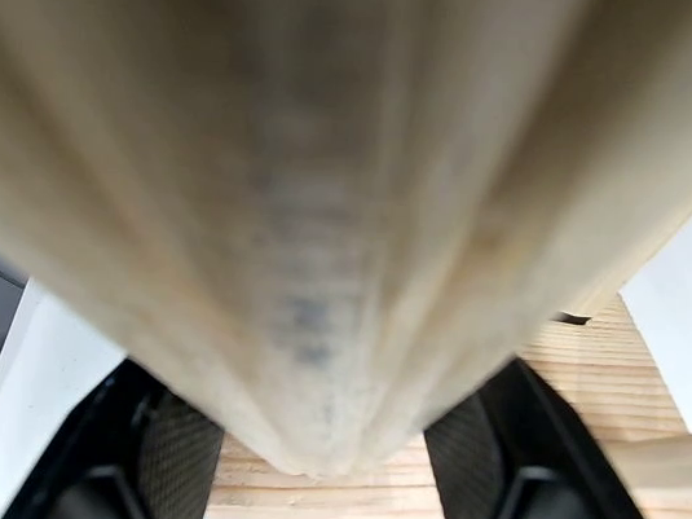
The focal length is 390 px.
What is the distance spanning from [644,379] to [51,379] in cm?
28.9

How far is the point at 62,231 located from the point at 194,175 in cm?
2.2

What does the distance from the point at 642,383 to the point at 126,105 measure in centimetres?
21.5

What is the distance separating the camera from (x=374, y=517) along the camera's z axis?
0.388 ft

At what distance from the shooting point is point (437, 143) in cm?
4.6

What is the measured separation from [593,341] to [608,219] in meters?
0.154

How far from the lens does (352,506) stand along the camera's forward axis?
0.401 feet

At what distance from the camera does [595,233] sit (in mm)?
54

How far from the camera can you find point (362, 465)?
7.6cm

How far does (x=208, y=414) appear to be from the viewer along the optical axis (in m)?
0.074

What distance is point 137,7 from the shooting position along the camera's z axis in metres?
0.046

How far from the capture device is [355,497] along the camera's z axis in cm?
11.9

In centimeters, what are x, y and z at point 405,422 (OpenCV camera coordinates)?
(1.0, 2.8, 6.7)

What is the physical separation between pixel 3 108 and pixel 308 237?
0.155ft

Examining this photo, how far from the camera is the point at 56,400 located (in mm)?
196

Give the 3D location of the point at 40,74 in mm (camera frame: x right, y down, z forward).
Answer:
(-40, -25, 52)

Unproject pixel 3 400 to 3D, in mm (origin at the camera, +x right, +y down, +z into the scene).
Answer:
(-174, 72, 193)
